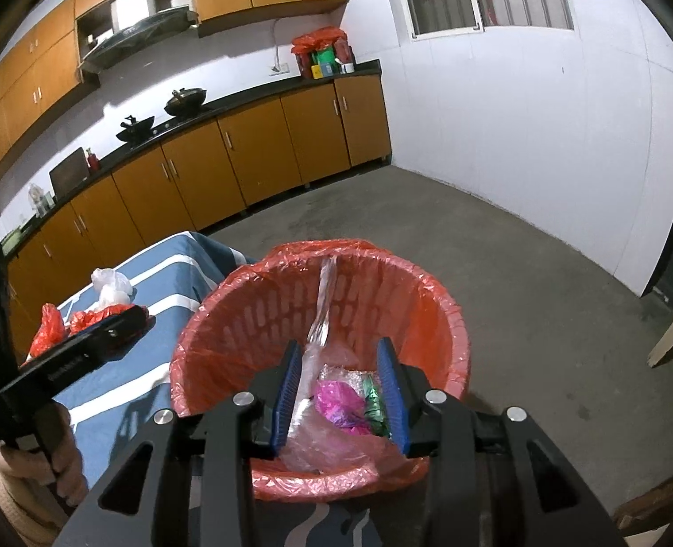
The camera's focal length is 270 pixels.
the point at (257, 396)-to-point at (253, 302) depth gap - 0.9ft.
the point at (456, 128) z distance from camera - 4.3ft.
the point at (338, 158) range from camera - 6.1ft.
